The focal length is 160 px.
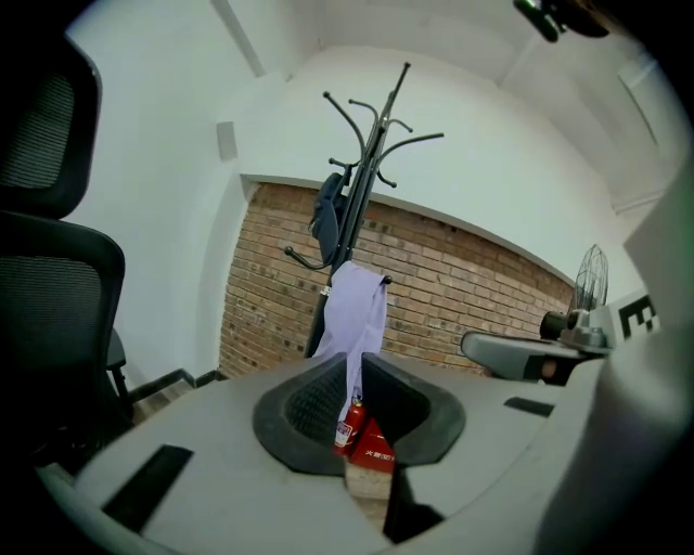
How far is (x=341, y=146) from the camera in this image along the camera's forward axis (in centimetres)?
70.1

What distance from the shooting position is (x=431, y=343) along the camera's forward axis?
0.778 metres

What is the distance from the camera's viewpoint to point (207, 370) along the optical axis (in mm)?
826

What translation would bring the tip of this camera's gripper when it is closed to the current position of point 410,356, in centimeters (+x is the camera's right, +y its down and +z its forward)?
(31.8, 37.3, 67.6)

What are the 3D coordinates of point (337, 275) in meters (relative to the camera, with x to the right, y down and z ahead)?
(-0.026, 0.000, 0.380)

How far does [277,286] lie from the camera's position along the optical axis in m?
0.869

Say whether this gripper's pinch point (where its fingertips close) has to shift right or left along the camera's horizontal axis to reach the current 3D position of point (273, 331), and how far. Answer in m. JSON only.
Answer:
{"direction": "left", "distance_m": 0.439}

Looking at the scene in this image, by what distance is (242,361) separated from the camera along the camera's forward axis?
885 millimetres

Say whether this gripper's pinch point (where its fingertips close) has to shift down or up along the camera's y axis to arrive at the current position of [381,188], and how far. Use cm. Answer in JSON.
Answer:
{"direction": "up", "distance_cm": 45.3}

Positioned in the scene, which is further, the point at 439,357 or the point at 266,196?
the point at 266,196

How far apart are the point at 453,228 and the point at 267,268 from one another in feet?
3.496

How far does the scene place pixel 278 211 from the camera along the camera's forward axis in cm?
88.5

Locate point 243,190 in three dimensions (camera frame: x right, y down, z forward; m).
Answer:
(-0.648, -0.527, 0.837)

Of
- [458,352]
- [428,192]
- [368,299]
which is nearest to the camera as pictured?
[368,299]

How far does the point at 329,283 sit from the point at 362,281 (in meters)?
0.095

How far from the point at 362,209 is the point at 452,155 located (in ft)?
2.335

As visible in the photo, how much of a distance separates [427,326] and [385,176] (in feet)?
2.549

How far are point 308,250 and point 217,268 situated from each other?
0.574 m

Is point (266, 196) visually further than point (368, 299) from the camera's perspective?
Yes

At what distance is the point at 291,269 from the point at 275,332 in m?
0.373

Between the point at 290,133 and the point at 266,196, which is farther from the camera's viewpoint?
the point at 266,196

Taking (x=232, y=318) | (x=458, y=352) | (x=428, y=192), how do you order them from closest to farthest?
(x=428, y=192)
(x=458, y=352)
(x=232, y=318)

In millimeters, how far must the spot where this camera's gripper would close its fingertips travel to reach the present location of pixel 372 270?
729

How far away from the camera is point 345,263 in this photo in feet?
1.313

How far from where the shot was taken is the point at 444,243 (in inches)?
31.15

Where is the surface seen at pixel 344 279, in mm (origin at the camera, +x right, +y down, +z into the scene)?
(-10, 8, 370)

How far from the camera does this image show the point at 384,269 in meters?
0.821
